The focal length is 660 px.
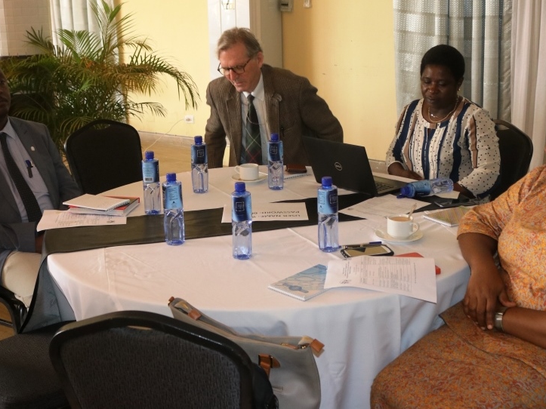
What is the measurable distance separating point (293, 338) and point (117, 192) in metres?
1.51

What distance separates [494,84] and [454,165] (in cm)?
206

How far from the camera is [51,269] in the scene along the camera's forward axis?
2005 millimetres

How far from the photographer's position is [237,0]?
19.9ft

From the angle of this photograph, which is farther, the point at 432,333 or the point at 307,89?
the point at 307,89

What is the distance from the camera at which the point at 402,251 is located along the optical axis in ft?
6.41

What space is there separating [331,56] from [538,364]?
472 cm

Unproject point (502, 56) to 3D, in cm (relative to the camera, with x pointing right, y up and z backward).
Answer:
(168, 109, -475)

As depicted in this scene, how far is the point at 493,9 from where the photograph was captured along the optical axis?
15.2 feet

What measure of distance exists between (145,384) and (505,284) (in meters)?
1.09

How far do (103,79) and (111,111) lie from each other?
9.7 inches

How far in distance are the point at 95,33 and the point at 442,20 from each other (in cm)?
436

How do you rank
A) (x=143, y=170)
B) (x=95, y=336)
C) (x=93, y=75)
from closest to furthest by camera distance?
(x=95, y=336) → (x=143, y=170) → (x=93, y=75)

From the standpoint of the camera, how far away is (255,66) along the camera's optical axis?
3349 mm

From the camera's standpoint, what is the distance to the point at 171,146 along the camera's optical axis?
7.73 m

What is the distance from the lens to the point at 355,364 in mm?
1703

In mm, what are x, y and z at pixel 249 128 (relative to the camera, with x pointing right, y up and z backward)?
(-123, 402, -3509)

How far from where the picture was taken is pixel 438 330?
5.96 ft

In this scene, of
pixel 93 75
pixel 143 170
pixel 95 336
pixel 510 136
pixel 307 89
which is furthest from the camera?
pixel 93 75

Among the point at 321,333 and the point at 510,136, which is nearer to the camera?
the point at 321,333

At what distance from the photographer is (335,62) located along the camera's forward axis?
596cm

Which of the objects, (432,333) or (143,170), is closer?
(432,333)

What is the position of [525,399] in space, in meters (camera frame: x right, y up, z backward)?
(0.60, -0.46, -1.53)
